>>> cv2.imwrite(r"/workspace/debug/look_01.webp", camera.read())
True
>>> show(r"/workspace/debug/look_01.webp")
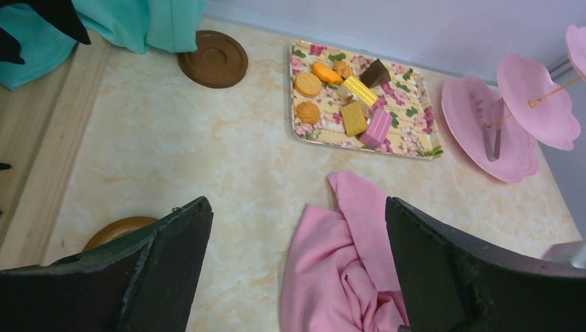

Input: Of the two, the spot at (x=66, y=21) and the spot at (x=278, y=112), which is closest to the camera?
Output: The spot at (x=66, y=21).
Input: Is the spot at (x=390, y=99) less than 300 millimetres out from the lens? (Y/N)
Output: N.
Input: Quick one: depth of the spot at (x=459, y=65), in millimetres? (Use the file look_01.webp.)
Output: 716 millimetres.
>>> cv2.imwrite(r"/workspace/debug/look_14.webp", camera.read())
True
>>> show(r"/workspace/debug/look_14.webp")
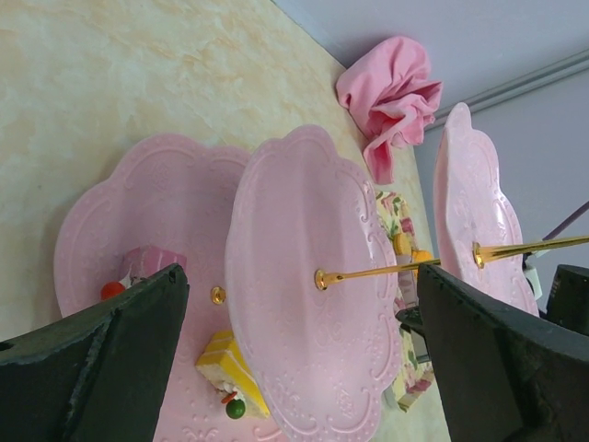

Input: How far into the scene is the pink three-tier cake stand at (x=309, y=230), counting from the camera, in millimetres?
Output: 270 millimetres.
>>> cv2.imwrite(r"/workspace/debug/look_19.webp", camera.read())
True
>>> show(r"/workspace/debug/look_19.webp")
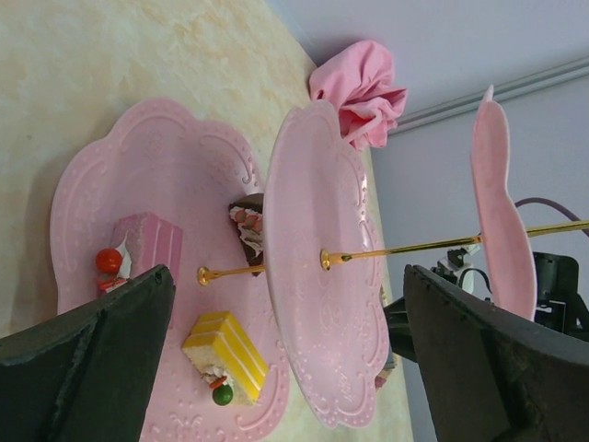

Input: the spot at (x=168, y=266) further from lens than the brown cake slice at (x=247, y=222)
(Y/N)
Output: N.
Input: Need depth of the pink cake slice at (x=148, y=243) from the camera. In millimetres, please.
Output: 228 millimetres.
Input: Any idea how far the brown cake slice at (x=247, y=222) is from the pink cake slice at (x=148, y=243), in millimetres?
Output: 124 millimetres.
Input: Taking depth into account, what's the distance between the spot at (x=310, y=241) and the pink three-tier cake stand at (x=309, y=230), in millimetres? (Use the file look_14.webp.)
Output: 8 millimetres.
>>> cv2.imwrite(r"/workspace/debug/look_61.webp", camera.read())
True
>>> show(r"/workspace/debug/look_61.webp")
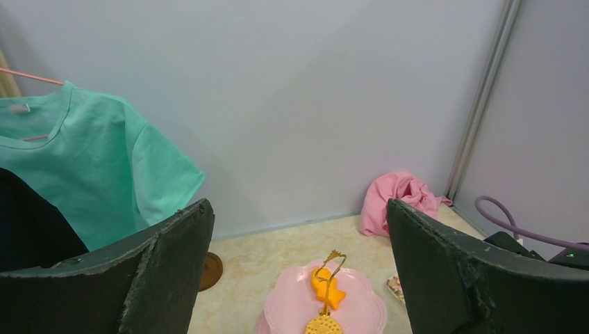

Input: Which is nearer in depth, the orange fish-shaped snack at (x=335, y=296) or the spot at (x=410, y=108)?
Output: The orange fish-shaped snack at (x=335, y=296).
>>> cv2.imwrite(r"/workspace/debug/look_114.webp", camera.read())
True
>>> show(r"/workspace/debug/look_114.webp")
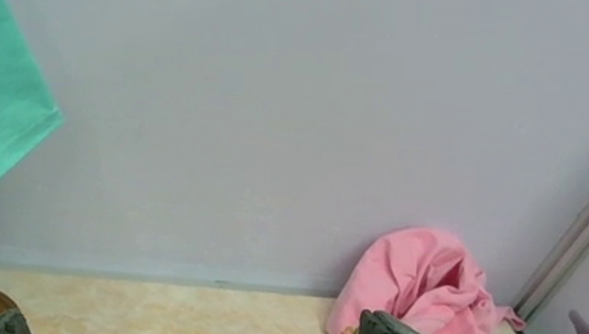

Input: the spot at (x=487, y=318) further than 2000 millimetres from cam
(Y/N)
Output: N.
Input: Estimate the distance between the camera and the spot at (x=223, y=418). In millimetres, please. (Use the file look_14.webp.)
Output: 295 millimetres.
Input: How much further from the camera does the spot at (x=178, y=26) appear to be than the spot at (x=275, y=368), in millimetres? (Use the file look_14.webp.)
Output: 165 millimetres.
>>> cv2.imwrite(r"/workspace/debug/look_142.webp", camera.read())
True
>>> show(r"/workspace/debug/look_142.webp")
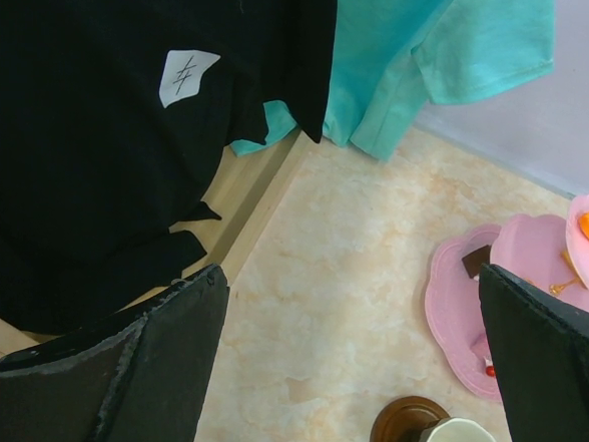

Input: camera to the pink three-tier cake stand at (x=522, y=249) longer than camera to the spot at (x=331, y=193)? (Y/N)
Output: N.
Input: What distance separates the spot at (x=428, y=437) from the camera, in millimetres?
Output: 380 millimetres.
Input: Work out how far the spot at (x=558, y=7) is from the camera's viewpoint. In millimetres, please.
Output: 501 millimetres.
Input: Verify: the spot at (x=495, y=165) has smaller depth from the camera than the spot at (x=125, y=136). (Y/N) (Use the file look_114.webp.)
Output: N.
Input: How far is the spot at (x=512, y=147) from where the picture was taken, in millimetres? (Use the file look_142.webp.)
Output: 703 millimetres.
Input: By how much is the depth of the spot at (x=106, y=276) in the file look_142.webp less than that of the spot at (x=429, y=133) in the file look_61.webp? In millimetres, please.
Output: 372 millimetres.
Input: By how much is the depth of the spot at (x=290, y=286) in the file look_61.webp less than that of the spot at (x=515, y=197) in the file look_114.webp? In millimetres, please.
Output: 528 millimetres.
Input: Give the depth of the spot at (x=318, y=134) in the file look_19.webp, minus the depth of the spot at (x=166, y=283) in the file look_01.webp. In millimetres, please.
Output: 170 millimetres.
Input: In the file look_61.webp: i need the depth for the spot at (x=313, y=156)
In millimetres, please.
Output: 797 millimetres.
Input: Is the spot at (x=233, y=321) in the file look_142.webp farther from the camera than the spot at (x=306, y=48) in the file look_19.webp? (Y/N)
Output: N.
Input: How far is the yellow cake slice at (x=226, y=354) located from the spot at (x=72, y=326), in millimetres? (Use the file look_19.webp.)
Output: 193 millimetres.
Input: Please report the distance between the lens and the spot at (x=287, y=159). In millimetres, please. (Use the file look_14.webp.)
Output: 251 millimetres.
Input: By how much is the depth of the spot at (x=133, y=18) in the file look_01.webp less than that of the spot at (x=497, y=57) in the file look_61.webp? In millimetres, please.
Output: 372 millimetres.
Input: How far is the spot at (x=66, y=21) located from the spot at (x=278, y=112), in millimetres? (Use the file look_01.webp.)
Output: 282 millimetres.
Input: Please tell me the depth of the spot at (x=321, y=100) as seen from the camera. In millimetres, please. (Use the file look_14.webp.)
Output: 570 millimetres.
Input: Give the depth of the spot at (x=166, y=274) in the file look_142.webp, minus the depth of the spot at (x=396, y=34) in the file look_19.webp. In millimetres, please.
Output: -152 millimetres.
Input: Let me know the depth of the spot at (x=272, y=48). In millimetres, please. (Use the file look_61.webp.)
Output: 641 millimetres.
